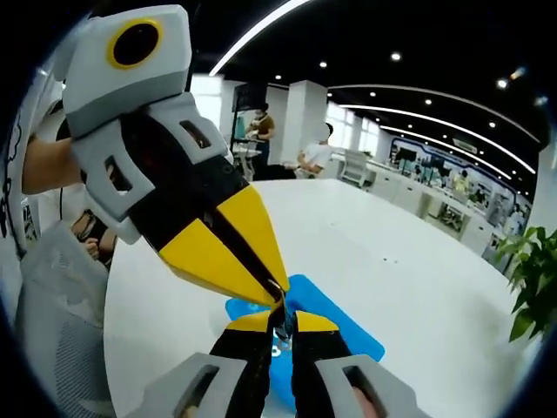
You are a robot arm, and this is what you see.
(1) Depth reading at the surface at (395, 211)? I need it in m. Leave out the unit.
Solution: 0.762
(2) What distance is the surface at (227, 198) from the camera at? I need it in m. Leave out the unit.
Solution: 0.077
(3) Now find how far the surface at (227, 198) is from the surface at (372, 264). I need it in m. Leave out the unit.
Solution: 0.402
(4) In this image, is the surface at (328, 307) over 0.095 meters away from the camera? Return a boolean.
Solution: True
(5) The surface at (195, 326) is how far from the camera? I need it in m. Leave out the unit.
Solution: 0.206
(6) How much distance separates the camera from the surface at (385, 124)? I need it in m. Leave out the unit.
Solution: 4.570
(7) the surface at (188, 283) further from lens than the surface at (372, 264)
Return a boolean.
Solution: False
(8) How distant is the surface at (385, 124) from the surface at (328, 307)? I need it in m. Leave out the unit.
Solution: 6.251
